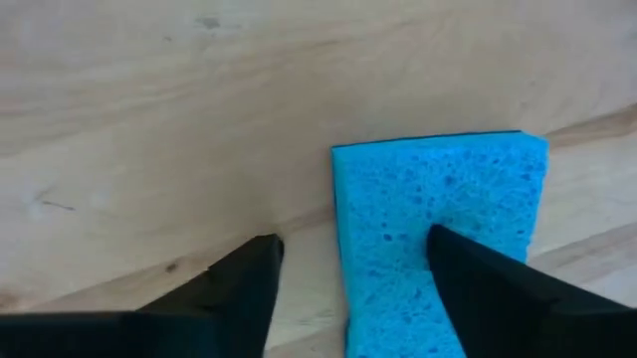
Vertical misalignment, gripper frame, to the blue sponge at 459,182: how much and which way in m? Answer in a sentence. Offset is 0.026 metres up.
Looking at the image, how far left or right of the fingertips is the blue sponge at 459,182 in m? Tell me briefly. 0.027 metres right, approximately.
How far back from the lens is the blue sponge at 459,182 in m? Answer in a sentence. I'd say 0.087 metres.
